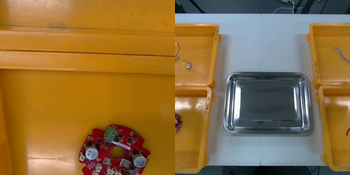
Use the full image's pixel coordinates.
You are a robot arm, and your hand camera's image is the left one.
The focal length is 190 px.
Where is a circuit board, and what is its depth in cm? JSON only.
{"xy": [114, 156], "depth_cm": 25.6}
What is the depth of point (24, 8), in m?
0.202
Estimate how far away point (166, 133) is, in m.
0.252
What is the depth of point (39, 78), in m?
0.227
